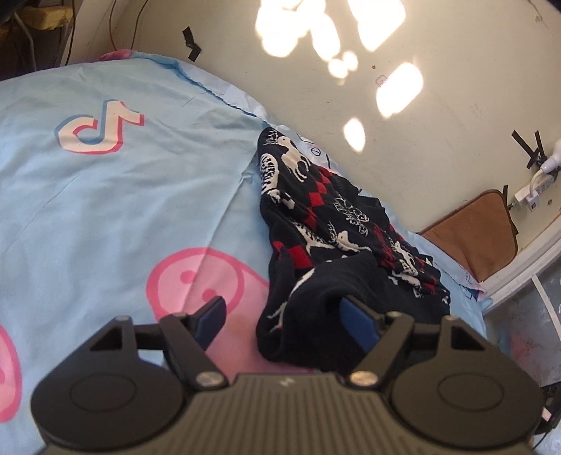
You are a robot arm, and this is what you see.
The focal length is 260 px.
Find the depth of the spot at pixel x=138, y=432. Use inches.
roughly 1.5 inches
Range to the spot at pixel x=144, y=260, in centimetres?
roughly 14.9 centimetres
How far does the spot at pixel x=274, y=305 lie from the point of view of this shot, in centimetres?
roughly 18.1 centimetres
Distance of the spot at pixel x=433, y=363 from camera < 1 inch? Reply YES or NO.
NO
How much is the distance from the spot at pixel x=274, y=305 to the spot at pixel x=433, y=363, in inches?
roughly 5.2 inches
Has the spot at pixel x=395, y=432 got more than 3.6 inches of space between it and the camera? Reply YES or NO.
NO
